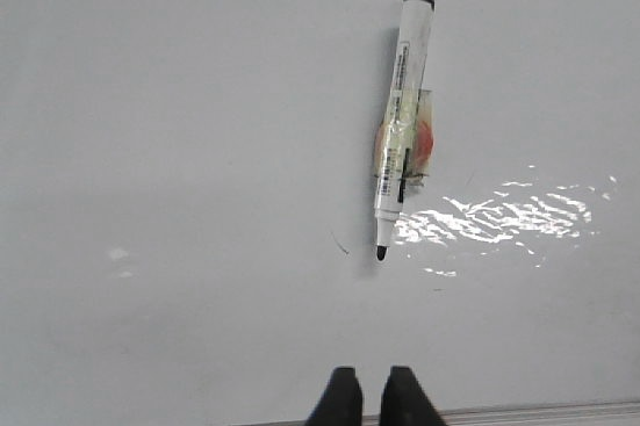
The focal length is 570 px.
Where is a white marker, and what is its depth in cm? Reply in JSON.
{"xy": [403, 120], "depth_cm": 28.2}
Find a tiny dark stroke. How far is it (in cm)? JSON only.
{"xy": [337, 242], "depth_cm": 30.7}
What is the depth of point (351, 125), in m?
0.307
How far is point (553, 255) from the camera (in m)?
0.312
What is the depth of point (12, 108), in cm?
29.9
